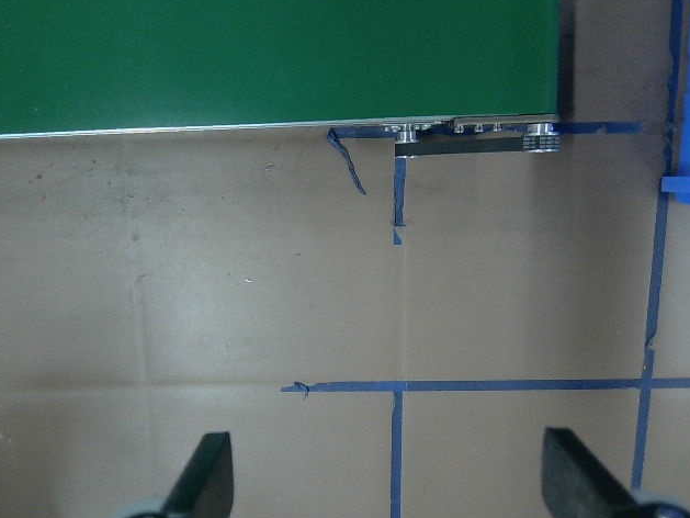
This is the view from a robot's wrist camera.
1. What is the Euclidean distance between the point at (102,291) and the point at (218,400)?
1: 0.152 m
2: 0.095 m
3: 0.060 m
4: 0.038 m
1
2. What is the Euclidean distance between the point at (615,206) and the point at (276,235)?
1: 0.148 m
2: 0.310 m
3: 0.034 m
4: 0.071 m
2
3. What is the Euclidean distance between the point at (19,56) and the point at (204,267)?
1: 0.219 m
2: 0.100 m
1
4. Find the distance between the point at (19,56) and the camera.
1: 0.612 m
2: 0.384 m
2
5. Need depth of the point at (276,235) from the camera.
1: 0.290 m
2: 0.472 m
2
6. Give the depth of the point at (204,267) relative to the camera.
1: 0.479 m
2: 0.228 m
1
